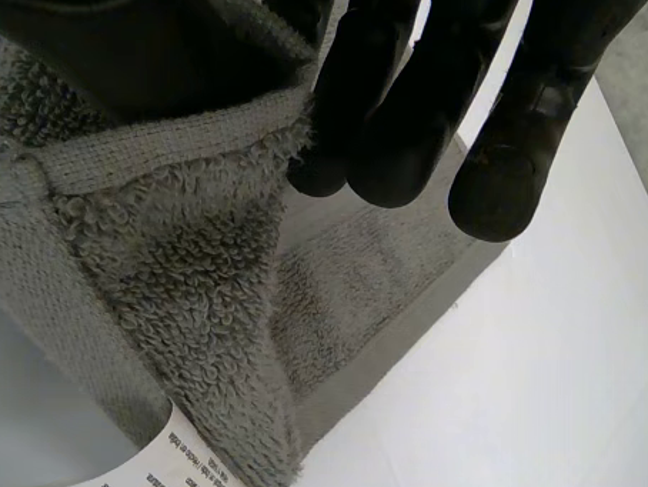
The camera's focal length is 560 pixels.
Checking: how far is the surface at (631,62) from my camera right now? A rough figure will do. Don't use digits. Sixty-three centimetres
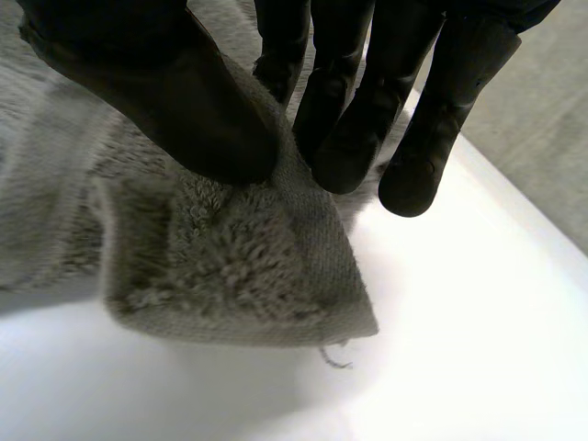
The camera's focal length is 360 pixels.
Checking: how far is the surface at (539,163) from my camera right now? A rough figure will do. Don't use digits. Fifty-six centimetres
